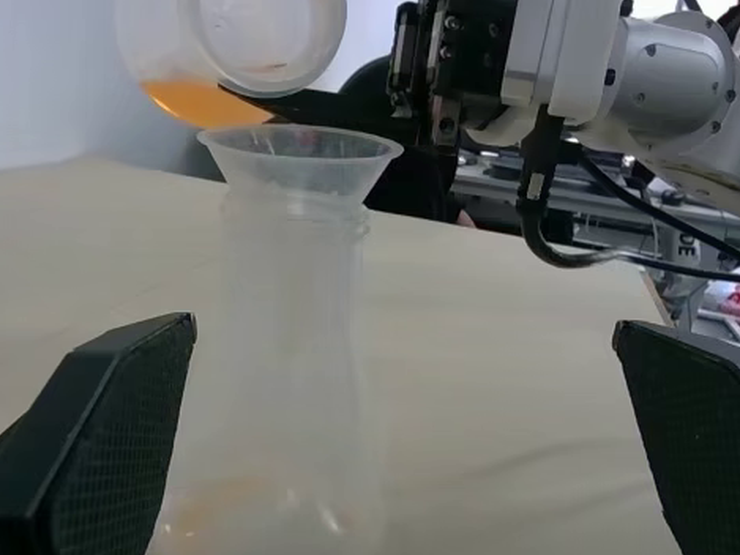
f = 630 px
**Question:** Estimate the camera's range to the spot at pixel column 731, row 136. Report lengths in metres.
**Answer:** ~0.255 m

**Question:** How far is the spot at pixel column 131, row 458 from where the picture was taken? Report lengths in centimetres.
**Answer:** ~7.3 cm

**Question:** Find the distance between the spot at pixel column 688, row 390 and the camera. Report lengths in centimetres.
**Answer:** ~8.0 cm

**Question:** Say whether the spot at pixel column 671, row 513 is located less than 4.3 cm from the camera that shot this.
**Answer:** no

